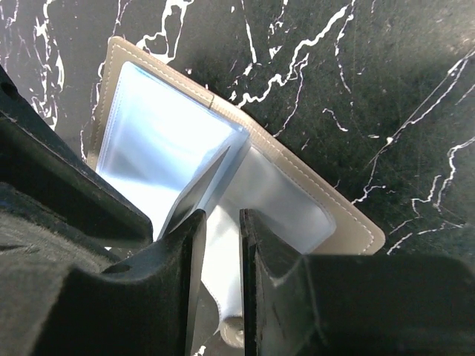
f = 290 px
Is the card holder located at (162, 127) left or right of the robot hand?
Left.
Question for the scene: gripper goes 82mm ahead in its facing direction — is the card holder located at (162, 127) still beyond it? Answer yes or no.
No.
